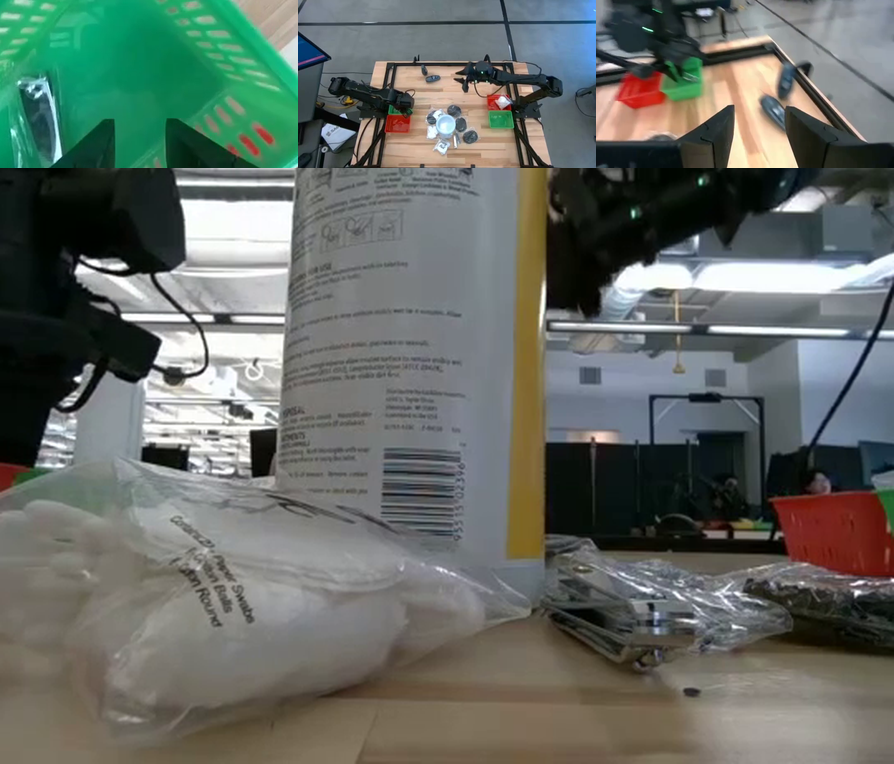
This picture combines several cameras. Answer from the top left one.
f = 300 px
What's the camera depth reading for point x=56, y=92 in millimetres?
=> 146 mm
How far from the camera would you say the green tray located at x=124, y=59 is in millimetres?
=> 148 mm
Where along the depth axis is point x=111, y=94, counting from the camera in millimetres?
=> 152 mm
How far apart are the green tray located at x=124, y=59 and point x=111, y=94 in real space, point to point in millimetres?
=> 20 mm
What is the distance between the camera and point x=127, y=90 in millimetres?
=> 152 mm
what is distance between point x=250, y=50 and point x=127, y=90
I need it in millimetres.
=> 73 mm
